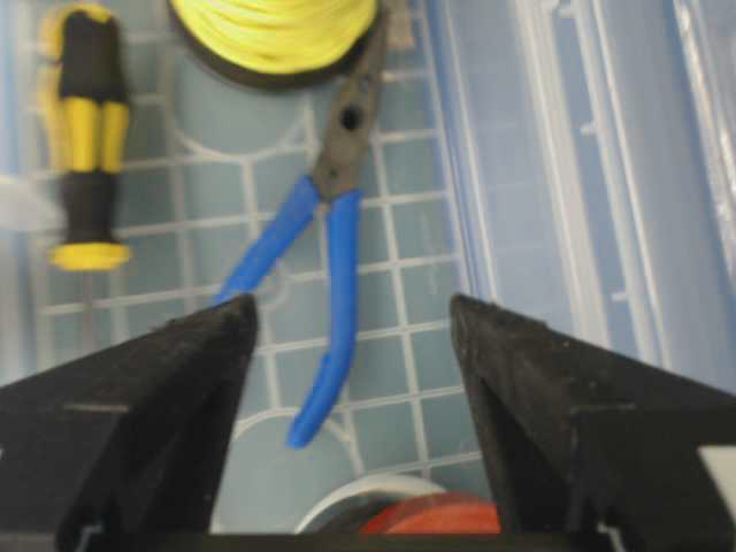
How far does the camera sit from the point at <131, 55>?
About 29.2 cm.

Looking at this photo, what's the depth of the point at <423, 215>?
About 28.7 cm.

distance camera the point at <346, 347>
About 26.9 cm.

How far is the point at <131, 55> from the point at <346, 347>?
About 14.2 cm.

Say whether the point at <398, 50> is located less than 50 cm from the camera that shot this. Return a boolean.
True

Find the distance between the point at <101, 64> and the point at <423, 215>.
About 12.7 cm.

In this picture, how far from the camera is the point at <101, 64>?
About 25.7 cm.

